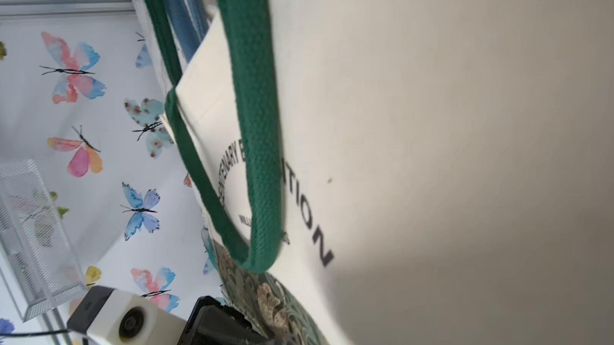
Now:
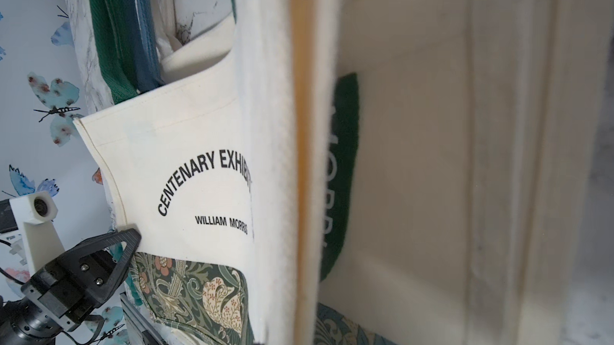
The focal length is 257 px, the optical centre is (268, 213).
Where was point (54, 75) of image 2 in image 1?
[142, 95]
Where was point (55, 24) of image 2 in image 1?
[137, 49]
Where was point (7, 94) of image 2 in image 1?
[112, 123]
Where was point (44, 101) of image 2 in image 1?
[138, 121]
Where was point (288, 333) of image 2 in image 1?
moved
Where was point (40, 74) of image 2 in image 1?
[132, 98]
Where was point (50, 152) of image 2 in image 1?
[149, 166]
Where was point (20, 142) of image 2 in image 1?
[126, 161]
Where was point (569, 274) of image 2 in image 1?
out of view
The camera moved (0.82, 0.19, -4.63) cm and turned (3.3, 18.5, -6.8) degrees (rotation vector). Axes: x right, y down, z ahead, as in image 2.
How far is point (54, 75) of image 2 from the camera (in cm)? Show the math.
Same point in image 1: (142, 95)
Lens distortion: small, but non-square pixels can throw off triangulation
Estimated depth ≈ 60.0 cm
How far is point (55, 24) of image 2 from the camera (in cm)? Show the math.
Same point in image 1: (137, 49)
Lens distortion: small, but non-square pixels can throw off triangulation
Estimated depth ≈ 59.2 cm
